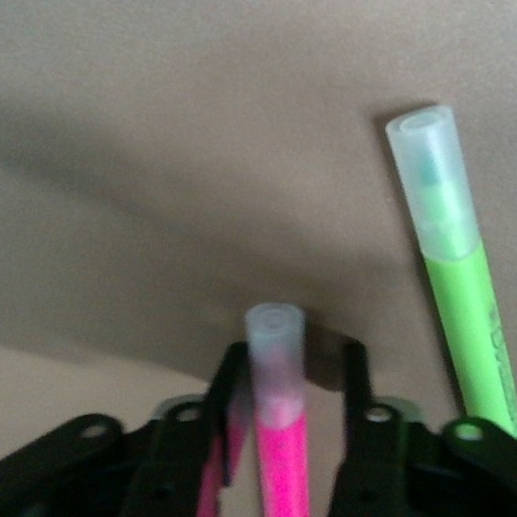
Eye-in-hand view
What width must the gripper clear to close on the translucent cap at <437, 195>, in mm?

15 millimeters

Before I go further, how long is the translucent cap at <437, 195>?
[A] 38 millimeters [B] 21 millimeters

A

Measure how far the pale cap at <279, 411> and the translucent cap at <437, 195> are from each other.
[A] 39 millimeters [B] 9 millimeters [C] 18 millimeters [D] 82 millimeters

D

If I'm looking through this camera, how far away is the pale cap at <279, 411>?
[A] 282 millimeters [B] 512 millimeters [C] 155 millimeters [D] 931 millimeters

C

